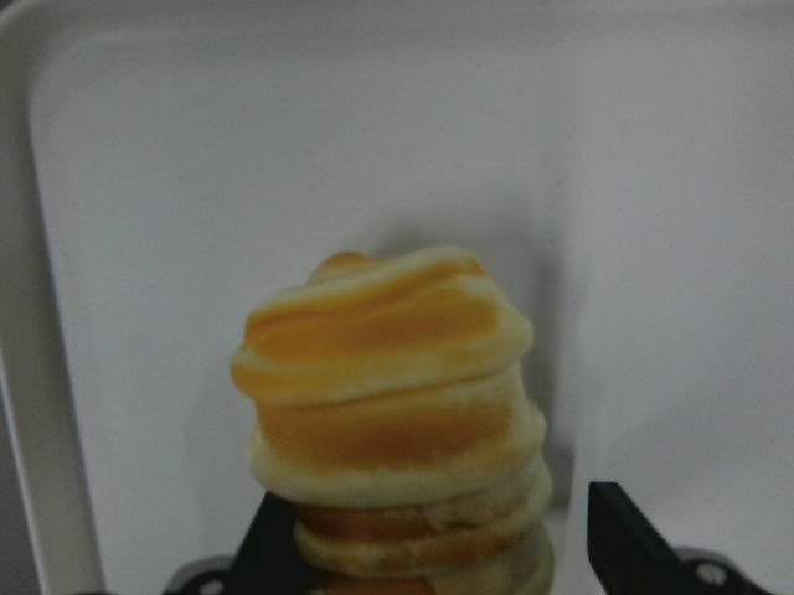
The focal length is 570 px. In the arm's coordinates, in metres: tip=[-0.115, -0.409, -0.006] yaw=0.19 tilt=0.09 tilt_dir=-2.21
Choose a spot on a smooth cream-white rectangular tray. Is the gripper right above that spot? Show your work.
Smooth cream-white rectangular tray: pixel (196, 148)
Going straight down, the gripper lands at: (443, 509)
Error right in the picture ~ -0.060 m
Error up in the picture ~ 0.098 m
Picture right, in the arm's axes = (cos(yaw), sin(yaw)) = (cos(0.19), sin(0.19)) = (0.982, 0.189)
Picture up, in the arm's axes = (-sin(yaw), cos(yaw)) = (-0.189, 0.982)
Move = error right * picture right + error up * picture up = -0.060 * (0.982, 0.189) + 0.098 * (-0.189, 0.982) = (-0.077, 0.085) m
New position = tip + move = (-0.115, -0.409) + (-0.077, 0.085) = (-0.192, -0.324) m
Distance to move = sqrt((-0.077)**2 + 0.085**2) = 0.115 m
Lined up (within 0.02 m)? 0.115 >= 0.02, so no
